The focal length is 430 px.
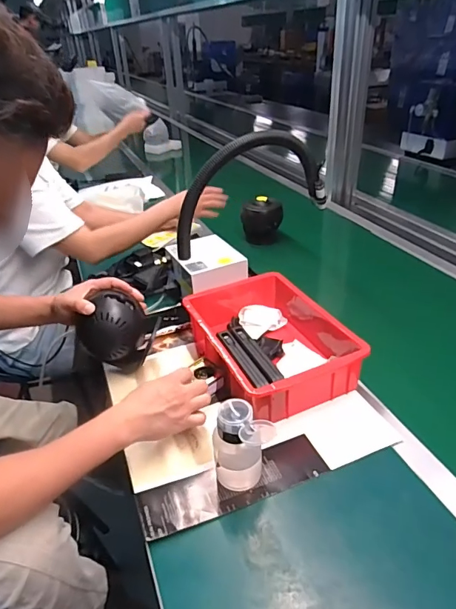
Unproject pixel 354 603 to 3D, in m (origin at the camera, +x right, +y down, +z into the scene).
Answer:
(0.128, 0.303, 0.438)

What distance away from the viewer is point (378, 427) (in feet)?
2.049

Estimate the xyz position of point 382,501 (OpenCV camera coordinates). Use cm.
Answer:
(18.8, 24.1, 52.8)

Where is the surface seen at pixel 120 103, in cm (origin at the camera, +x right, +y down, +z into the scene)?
(-38.1, -71.1, 153.1)

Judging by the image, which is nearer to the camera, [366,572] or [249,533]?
[366,572]

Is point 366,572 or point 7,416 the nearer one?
point 366,572

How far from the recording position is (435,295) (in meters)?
1.256

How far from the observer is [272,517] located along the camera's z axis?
0.521 metres

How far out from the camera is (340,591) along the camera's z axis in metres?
0.449

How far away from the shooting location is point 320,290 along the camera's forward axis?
5.272ft

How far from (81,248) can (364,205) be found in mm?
890

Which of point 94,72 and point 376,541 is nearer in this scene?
point 376,541

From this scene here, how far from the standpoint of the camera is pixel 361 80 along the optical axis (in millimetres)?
1185

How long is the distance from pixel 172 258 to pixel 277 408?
0.423 meters

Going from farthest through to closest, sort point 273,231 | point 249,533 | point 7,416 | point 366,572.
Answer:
1. point 273,231
2. point 7,416
3. point 249,533
4. point 366,572

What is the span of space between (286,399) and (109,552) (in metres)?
0.784

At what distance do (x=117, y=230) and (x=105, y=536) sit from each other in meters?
0.779

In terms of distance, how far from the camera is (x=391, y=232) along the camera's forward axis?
4.094ft

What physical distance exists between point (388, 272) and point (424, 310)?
0.176 m

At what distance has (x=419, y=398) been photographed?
1.344 meters

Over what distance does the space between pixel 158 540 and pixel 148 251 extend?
2.304 feet

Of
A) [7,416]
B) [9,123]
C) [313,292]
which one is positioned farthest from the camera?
[313,292]

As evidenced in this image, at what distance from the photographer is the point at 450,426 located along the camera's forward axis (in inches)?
48.62
